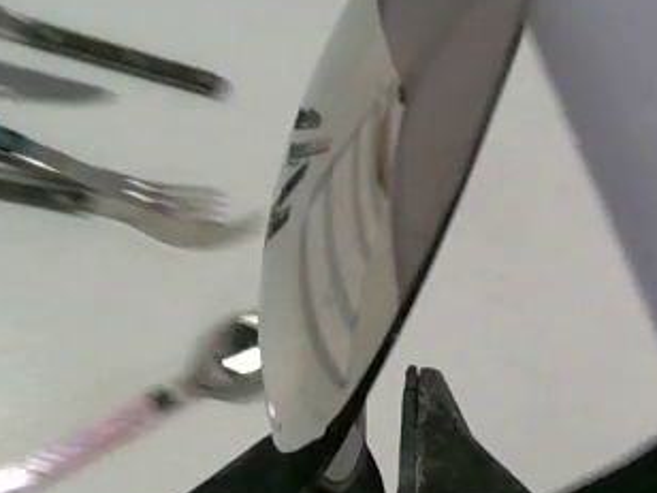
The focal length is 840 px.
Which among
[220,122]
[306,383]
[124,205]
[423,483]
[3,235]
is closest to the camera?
[423,483]

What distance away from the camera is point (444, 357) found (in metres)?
0.539

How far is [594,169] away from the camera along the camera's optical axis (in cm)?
80.5

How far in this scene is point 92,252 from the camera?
0.428 metres

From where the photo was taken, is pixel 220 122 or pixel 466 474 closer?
pixel 466 474

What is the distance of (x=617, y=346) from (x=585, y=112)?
0.261 meters

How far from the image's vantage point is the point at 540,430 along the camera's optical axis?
564mm

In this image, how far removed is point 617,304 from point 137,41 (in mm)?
429

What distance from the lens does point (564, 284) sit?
648 mm

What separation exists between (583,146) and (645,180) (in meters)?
0.075

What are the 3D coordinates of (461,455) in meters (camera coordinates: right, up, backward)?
(0.016, -0.025, -0.097)

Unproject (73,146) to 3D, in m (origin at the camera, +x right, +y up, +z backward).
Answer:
(-0.129, 0.051, -0.447)

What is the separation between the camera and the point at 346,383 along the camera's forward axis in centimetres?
10.3

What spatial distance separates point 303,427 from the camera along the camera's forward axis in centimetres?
10.6

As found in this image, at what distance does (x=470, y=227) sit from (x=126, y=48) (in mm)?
265

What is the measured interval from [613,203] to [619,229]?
0.084 ft

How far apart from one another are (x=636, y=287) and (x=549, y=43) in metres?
0.273

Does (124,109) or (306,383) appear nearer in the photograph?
(306,383)

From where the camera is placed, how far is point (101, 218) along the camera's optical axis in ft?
1.437

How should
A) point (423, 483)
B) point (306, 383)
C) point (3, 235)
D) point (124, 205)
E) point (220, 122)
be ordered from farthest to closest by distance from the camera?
point (220, 122)
point (124, 205)
point (3, 235)
point (306, 383)
point (423, 483)

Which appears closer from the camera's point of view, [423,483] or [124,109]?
[423,483]

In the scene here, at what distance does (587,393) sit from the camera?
60.9 centimetres

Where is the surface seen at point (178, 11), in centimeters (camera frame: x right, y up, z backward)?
(-8.9, 14.2, -52.8)
